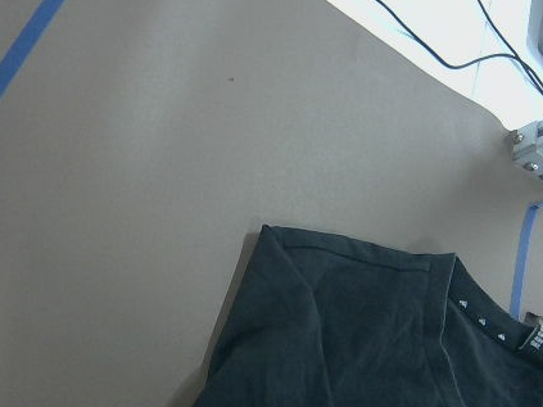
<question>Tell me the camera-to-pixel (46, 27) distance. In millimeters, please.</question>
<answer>351 mm</answer>
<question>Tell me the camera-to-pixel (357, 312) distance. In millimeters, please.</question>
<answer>395 mm</answer>
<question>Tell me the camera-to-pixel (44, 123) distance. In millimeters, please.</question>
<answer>331 mm</answer>
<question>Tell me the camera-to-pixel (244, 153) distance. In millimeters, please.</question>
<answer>396 mm</answer>
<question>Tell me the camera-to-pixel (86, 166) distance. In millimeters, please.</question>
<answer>336 mm</answer>
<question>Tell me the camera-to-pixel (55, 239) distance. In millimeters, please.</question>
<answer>314 mm</answer>
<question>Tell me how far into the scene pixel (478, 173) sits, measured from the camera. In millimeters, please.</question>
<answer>505 mm</answer>
